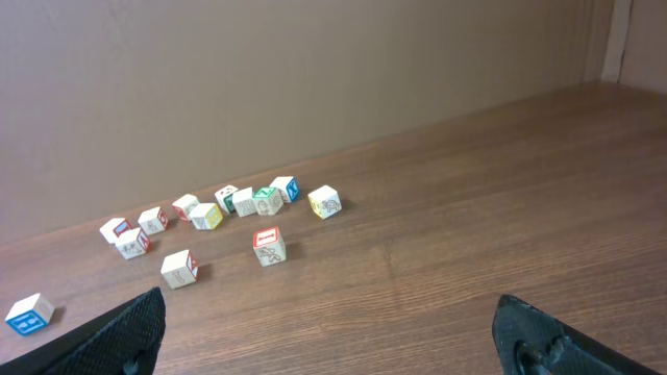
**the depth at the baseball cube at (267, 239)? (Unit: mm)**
About 392 millimetres

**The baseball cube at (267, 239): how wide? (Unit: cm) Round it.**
About 3 centimetres

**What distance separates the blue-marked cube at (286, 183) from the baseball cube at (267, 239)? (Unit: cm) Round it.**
About 13 centimetres

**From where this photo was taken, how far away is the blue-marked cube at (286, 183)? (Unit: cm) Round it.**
About 51 centimetres

